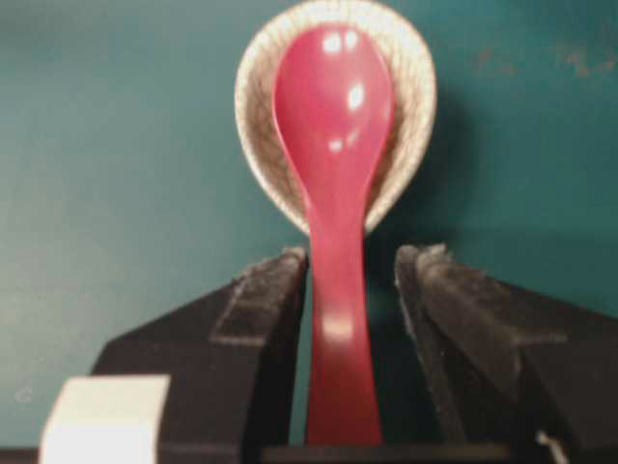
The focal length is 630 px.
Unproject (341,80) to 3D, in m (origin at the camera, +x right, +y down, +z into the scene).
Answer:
(0.011, -0.050, 0.196)

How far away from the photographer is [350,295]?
0.542 feet

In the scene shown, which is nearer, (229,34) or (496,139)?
(496,139)

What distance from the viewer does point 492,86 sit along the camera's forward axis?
21.7cm

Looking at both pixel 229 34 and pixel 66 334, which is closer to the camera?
pixel 66 334

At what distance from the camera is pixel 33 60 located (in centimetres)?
24.3

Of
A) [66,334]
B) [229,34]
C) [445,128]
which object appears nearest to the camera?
[66,334]

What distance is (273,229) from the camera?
19.9cm

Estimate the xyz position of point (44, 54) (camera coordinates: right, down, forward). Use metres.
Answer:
(-0.101, -0.073, 0.244)

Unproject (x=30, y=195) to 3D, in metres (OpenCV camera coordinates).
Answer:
(-0.093, -0.015, 0.213)

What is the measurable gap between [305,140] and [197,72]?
67 millimetres

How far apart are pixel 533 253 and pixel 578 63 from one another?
0.078m

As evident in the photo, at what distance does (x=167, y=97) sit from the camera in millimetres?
229

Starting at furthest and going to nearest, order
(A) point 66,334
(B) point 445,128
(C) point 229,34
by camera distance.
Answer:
(C) point 229,34
(B) point 445,128
(A) point 66,334

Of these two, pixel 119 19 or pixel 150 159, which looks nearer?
pixel 150 159

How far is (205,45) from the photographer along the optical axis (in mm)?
239

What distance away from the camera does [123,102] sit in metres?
0.229

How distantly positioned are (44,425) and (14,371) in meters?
0.020

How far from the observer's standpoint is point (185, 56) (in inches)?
9.35

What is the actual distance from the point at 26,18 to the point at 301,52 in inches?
5.12

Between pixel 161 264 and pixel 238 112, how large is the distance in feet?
0.173

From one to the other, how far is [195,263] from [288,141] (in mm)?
48

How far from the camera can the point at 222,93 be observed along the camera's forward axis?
227mm
